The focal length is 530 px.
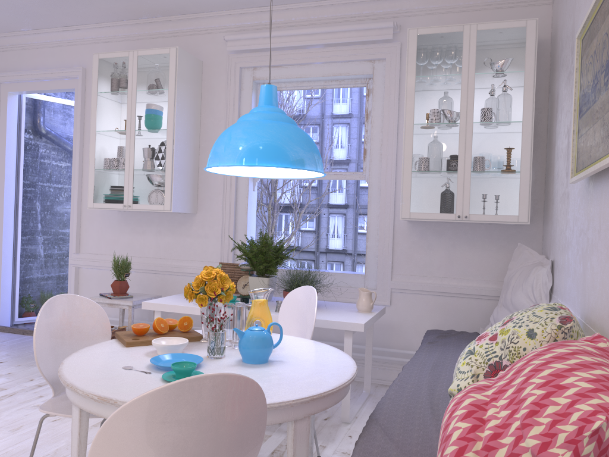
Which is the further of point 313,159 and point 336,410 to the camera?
point 336,410

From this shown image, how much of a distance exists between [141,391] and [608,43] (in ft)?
6.01

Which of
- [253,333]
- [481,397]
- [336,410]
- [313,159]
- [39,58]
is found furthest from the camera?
[39,58]

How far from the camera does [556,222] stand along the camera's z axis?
305 cm

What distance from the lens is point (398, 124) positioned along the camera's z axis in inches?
158

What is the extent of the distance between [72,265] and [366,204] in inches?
158

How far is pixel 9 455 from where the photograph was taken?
8.42ft

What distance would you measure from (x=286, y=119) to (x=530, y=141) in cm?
180

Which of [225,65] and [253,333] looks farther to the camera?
[225,65]

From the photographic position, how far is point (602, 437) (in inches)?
43.8

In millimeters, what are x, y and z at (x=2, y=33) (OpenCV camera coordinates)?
(-2947, -1902, 5149)

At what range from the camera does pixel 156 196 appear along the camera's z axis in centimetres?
422

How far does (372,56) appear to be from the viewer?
4.07 meters

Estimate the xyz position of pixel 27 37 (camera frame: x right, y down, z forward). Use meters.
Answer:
(-2.69, -1.85, 5.12)

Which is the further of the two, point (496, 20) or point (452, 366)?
point (496, 20)

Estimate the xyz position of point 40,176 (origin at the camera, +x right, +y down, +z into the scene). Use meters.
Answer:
(-2.82, -0.56, 5.63)

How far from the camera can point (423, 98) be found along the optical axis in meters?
3.56

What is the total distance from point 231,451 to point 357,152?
3.29 metres

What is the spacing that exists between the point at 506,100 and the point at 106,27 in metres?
3.55

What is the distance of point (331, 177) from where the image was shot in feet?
14.1

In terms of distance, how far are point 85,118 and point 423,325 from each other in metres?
3.55

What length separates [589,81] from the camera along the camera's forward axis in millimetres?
1917

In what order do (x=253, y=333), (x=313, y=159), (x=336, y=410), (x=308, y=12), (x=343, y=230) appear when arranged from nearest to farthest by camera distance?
(x=253, y=333)
(x=313, y=159)
(x=336, y=410)
(x=308, y=12)
(x=343, y=230)
